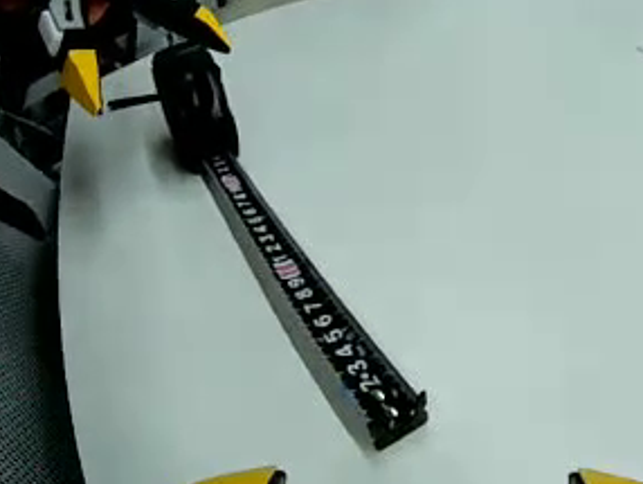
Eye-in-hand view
farthest of the point at (477, 77) and the blade at (306, 311) = point at (477, 77)
the case at (189, 106) camera range (centimeters) = 33.1
the point at (203, 361) z-depth (centimeters) = 22.3
which nearer the point at (142, 174) or the point at (372, 271) = point at (372, 271)
